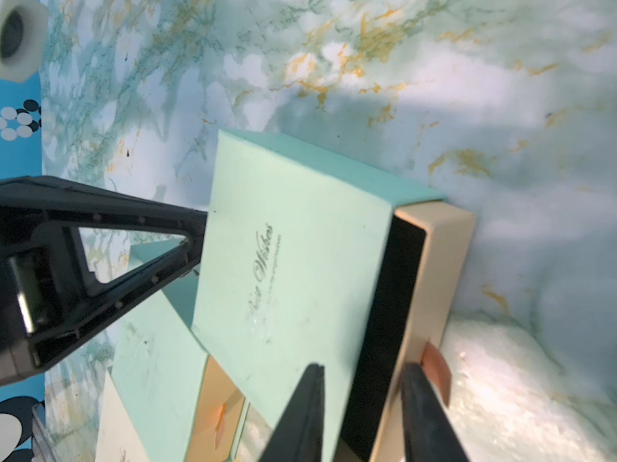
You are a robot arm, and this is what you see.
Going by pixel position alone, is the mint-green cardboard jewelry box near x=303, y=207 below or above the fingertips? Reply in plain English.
The mint-green cardboard jewelry box near x=303, y=207 appears above the fingertips in the image.
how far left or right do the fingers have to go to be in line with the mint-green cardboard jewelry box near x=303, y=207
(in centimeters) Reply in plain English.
1.6 cm left, roughly.
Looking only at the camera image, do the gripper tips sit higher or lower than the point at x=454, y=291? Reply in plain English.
The gripper tips are lower in the camera image.
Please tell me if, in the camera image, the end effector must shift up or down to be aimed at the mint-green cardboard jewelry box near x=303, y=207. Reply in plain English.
It has to go up to point at the mint-green cardboard jewelry box near x=303, y=207.
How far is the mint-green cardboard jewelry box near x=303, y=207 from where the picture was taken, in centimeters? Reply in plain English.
Looks like 11.4 cm.
